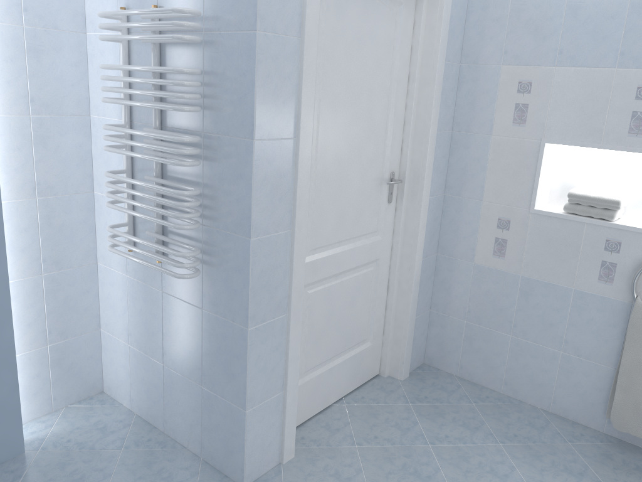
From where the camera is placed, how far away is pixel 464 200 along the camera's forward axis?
2913 millimetres

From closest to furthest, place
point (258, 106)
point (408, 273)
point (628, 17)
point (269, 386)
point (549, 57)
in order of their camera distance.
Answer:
point (258, 106) → point (269, 386) → point (628, 17) → point (549, 57) → point (408, 273)

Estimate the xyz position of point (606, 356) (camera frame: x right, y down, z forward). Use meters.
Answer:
(1.34, 0.54, 2.60)

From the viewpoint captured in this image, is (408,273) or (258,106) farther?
(408,273)

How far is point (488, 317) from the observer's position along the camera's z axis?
2.94m

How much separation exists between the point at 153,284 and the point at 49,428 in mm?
818

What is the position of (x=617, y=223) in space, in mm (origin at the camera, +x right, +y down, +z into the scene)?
(1326, -80, 2488)

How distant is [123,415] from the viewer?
101 inches

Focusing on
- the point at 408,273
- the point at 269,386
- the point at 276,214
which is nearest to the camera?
the point at 276,214

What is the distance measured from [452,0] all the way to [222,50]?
52.2 inches

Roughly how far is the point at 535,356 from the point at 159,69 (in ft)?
7.27

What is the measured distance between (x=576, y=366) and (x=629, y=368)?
0.26 metres

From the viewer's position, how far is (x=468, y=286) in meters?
2.99

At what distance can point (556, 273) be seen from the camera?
2681 mm

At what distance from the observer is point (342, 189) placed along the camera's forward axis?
244cm

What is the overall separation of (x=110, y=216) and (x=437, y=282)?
1742 mm

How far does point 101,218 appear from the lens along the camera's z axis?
8.14ft

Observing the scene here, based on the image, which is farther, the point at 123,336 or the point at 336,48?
the point at 123,336

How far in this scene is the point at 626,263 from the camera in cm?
248

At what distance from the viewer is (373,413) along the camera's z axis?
2705mm

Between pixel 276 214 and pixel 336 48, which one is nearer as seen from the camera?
pixel 276 214

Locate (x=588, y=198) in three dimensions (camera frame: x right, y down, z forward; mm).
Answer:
(1224, -197, 2544)

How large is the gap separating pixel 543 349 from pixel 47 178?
2433 millimetres
